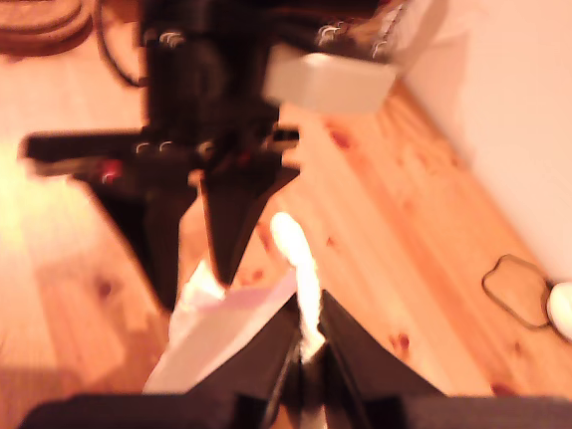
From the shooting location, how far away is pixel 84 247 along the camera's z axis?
48.1cm

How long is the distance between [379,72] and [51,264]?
0.400 meters

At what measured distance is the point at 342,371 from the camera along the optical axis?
0.088 m

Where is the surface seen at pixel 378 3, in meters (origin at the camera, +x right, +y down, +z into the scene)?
(0.043, -0.098, 0.208)

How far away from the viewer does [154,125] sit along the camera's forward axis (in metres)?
0.222

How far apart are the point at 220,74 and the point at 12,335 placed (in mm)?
340

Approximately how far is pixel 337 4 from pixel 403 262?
0.452m

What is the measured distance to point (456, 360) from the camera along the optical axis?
0.548m

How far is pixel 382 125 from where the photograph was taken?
2.500ft

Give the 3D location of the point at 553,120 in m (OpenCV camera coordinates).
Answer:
(0.385, -0.135, 0.640)

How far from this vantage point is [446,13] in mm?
755

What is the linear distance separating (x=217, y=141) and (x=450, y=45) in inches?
26.35

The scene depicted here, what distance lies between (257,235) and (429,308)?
0.790ft

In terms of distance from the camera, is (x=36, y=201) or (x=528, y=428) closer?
(x=528, y=428)

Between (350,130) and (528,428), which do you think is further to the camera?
(350,130)

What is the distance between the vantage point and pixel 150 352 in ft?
1.454

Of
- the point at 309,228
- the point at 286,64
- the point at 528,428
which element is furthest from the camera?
the point at 309,228

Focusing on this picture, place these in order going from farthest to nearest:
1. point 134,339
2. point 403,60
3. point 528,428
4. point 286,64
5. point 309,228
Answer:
point 403,60
point 309,228
point 134,339
point 286,64
point 528,428

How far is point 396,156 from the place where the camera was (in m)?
0.728

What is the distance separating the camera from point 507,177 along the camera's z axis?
0.720 metres

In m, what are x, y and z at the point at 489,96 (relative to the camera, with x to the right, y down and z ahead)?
(0.328, -0.191, 0.717)

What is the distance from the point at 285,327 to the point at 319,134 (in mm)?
614
